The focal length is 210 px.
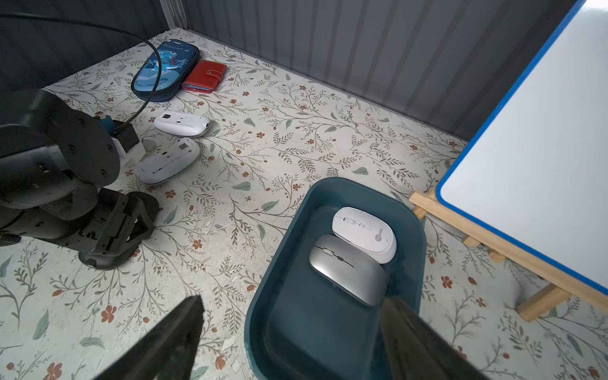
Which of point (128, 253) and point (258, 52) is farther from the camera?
point (258, 52)

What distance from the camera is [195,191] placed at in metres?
0.372

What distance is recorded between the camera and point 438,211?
0.896ft

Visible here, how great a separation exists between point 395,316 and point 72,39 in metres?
0.841

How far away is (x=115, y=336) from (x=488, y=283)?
507 mm

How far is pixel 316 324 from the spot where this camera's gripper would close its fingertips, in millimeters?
211

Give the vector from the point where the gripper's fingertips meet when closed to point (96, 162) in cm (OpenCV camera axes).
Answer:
(-17.3, -7.0, 9.0)

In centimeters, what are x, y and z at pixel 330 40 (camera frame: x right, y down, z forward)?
(8.5, -32.6, 50.8)

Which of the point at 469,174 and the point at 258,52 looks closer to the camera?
the point at 469,174

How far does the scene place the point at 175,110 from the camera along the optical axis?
1.581 feet

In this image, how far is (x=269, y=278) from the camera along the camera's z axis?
24.8cm

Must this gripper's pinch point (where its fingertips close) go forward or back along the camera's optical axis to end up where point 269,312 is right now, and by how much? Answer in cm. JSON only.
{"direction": "forward", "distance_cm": 17.9}

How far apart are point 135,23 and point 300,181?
0.703 m

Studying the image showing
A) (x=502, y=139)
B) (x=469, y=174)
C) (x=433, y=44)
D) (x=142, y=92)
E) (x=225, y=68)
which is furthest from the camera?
(x=225, y=68)

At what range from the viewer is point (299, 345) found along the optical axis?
258 mm

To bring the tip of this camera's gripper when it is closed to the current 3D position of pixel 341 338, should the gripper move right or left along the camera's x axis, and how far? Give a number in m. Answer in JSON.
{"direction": "right", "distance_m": 0.058}

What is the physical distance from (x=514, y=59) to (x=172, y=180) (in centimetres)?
62.8

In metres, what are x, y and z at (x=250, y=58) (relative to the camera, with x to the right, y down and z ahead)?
(-0.127, -0.348, 0.618)

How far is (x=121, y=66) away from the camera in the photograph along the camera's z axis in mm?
564

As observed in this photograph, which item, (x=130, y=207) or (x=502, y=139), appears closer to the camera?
(x=502, y=139)

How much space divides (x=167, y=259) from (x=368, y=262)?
0.285m

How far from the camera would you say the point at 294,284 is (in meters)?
0.296

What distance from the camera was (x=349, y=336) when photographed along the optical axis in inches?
10.44

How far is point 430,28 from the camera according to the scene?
398 millimetres

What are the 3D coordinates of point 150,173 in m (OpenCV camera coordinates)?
(-0.243, -0.020, 0.358)

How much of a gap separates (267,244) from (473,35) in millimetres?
489

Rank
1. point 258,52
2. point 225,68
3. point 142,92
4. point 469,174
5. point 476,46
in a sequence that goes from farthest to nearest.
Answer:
point 258,52
point 225,68
point 142,92
point 476,46
point 469,174
